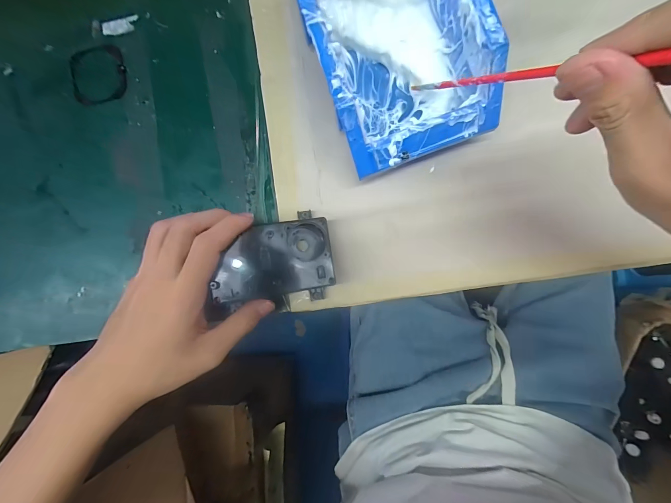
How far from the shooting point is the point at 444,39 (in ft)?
0.829

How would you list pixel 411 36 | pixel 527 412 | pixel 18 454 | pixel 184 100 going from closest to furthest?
pixel 18 454 → pixel 411 36 → pixel 184 100 → pixel 527 412

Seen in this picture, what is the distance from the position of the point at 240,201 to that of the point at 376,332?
284 millimetres

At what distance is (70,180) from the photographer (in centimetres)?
33.9

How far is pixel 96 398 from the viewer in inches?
7.97

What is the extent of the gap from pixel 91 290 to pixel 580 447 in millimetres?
589

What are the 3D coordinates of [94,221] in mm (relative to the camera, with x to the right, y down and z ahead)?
(-259, -33, 326)

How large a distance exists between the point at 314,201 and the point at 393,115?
0.111 m

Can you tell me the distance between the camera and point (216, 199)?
30.5 centimetres

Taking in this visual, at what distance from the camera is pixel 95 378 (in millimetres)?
206

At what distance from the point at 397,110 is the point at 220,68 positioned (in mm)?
189

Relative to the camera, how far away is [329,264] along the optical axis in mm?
259

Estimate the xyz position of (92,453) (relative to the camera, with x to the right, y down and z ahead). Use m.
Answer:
(-0.168, 0.139, 0.209)

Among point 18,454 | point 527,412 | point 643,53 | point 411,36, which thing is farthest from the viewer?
point 527,412

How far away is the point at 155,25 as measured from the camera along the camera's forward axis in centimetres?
31.9

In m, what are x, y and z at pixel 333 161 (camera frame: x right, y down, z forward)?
(-0.002, -0.088, 0.293)

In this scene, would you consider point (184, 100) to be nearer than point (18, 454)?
No

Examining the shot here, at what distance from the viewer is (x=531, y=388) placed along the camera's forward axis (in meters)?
0.423

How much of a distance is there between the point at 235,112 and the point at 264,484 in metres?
0.616

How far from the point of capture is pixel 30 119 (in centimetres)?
35.1

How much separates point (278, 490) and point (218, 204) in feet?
2.023

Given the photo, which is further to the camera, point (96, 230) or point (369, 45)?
point (96, 230)
